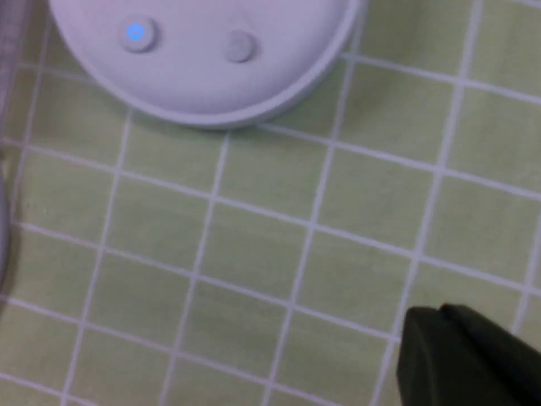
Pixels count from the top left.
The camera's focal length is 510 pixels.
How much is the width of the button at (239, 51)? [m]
0.012 m.
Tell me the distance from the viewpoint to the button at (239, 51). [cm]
20.3 cm.
